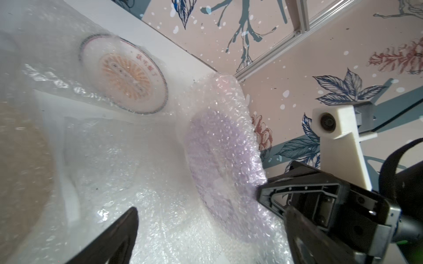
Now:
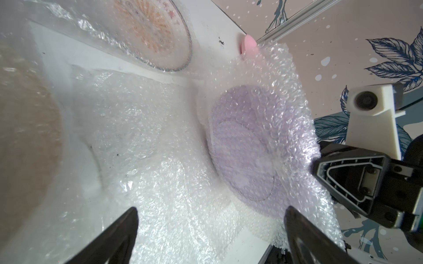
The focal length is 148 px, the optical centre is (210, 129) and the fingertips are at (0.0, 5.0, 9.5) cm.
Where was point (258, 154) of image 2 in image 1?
[214, 176]
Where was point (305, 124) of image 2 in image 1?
[247, 149]
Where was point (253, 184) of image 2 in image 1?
[216, 205]
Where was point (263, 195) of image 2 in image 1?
[223, 217]
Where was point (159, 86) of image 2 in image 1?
[138, 127]
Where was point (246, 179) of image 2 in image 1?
[212, 199]
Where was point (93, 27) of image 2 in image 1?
[85, 90]
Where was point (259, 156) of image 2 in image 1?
[215, 179]
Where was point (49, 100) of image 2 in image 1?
[46, 147]
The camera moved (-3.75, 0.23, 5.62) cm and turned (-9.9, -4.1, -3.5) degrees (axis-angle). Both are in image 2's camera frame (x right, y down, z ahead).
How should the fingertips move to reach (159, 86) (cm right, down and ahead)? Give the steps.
Match in image 1: (138, 127)
Lens distortion: small, but non-square pixels can throw off triangulation
Depth by eye ~ 25.3 cm
Right of the camera ~ -8.7 cm
Down from the camera ~ -6.9 cm
Offset = (right, down, depth) - fingertips = (-8.7, -6.9, 25.3) - (0.0, 5.0, 9.5) = (-8.7, -11.9, 15.8) cm
Between the fingers? no
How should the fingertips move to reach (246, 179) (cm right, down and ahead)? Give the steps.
Match in image 1: (212, 199)
Lens distortion: small
Without the rotation = (212, 199) rotated by (9.9, 4.1, 3.5) degrees = (219, 170)
Disparity in x = 219 - 246 = -27 px
Pixels from centre = 219 - 210 = 9 px
Depth = (focal length * move right - pixels from centre * move ahead) / disparity = (148 * (-3.75) - 9 * 5.62) / (-27) = (-555 - 50.58) / (-27) = -605.58 / (-27) = 22.4 cm
Right of the camera ~ 5.5 cm
Down from the camera ~ 7.1 cm
Offset = (right, down, depth) - fingertips = (5.5, 7.1, 22.4) - (0.0, 5.0, 9.5) = (5.5, 2.1, 12.9) cm
Between the fingers? no
